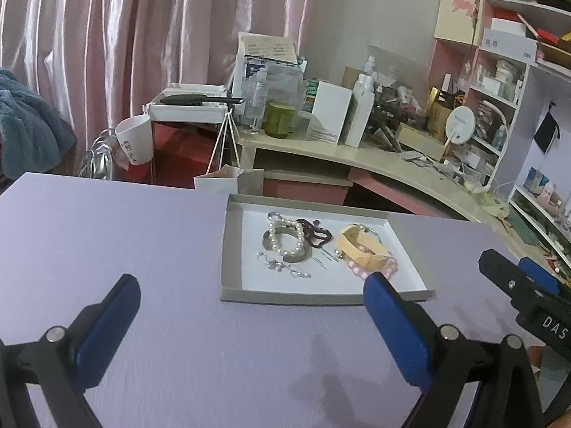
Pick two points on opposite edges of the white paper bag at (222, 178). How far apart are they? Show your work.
Actual size ≈ 18.2 cm
Endpoints: (200, 176), (262, 183)
Apparent size = √((262 - 200)² + (183 - 176)²) = 62 px
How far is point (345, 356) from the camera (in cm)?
24.8
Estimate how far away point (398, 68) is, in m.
0.994
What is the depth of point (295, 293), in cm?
28.9
